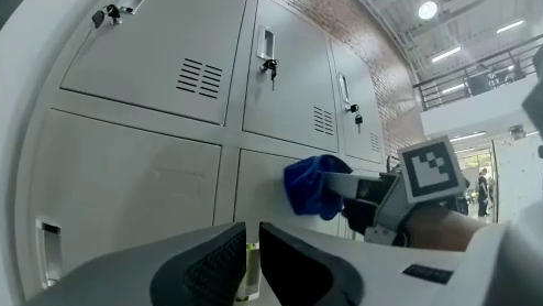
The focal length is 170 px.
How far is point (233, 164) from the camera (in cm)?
25.0
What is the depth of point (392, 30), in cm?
322.3
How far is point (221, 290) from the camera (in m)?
0.069
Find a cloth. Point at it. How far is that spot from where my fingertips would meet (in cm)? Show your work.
Where the fingertips would meet: at (266, 214), depth ≈ 11.0 cm
Cloth: at (314, 183), depth ≈ 23.9 cm
Ahead = object depth - fingertip depth = 23.9 - 11.0 = 12.9 cm
Right of the fingertips ≈ 8.2 cm
Down from the fingertips ≈ 1.5 cm
Distance = √(ahead² + right² + down²) = √(12.9² + 8.2² + 1.5²) = 15.4 cm
